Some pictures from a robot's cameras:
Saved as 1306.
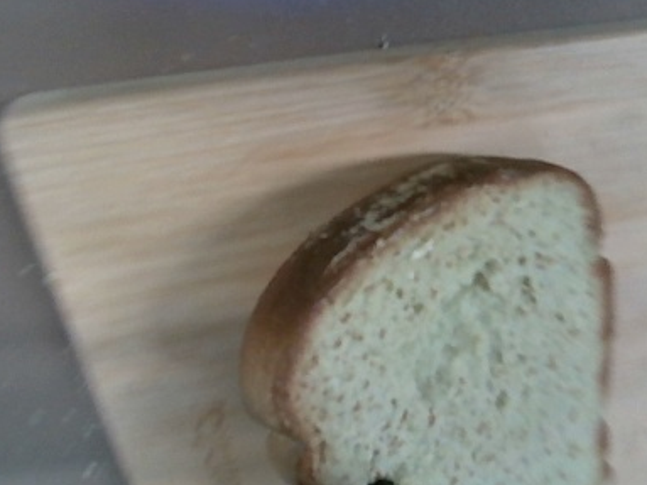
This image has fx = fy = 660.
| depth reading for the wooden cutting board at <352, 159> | 16 cm. |
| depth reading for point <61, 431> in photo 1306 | 20 cm. |
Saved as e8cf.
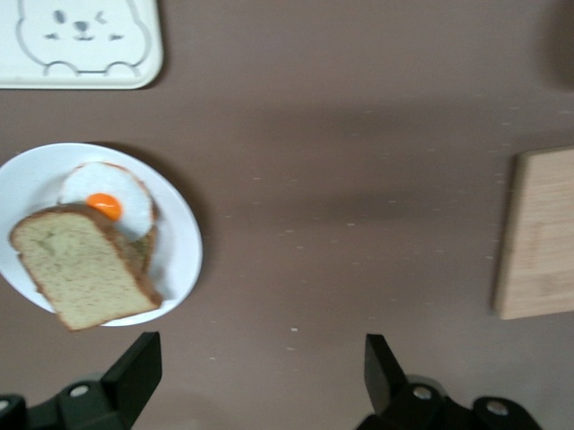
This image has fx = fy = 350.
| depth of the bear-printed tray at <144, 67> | 33 cm. |
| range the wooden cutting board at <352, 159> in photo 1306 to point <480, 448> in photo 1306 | 8 cm. |
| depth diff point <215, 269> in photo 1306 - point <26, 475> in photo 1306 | -3 cm. |
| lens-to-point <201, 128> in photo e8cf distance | 37 cm. |
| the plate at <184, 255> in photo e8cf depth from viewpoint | 40 cm. |
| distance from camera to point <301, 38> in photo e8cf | 34 cm. |
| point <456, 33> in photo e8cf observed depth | 34 cm. |
